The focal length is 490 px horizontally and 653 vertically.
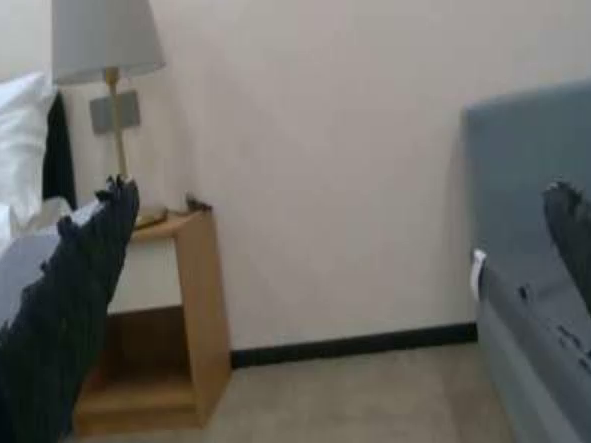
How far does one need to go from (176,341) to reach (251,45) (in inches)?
30.24

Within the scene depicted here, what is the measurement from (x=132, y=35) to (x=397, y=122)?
2.669 ft

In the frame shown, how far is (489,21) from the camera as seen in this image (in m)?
1.448

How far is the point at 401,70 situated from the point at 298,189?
17.05 inches

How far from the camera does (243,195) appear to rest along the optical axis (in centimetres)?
163.2

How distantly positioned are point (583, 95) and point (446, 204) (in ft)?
1.447

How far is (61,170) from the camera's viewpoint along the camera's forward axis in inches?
65.23

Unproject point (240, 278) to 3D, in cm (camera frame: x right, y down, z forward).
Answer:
(-18.5, 14.4, 166.1)

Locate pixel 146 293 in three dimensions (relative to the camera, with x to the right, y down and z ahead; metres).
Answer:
(-0.410, 0.148, 1.351)

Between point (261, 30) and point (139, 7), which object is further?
point (261, 30)

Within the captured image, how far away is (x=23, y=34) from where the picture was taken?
66.15 inches

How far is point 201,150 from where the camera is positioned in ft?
5.371

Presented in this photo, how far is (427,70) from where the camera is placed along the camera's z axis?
1495mm

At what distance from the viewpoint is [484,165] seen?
4.489 ft

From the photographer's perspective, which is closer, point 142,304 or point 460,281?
point 142,304

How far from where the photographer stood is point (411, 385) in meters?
1.399

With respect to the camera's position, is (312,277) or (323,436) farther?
(312,277)

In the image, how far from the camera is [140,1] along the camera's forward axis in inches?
54.11

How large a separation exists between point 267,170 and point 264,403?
1.815ft

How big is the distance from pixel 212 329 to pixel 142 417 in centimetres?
27.6

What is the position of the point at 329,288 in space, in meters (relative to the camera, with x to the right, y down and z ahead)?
(0.114, 0.165, 1.618)
